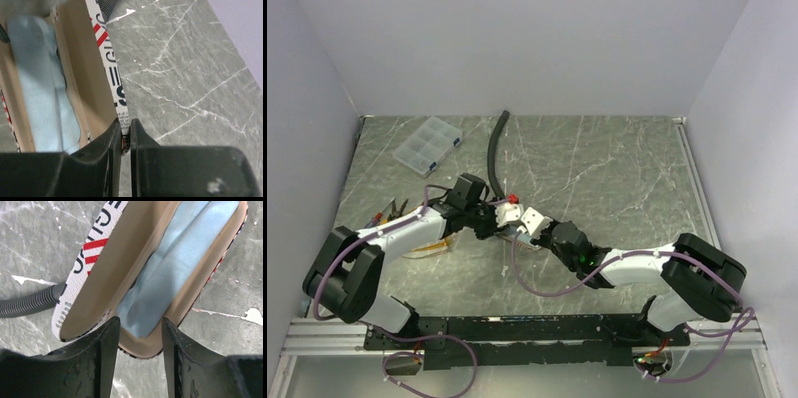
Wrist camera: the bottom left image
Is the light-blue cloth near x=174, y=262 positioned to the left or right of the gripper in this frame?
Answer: right
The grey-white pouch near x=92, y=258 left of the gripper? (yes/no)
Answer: Yes.
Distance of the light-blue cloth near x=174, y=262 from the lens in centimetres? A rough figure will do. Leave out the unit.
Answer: 15
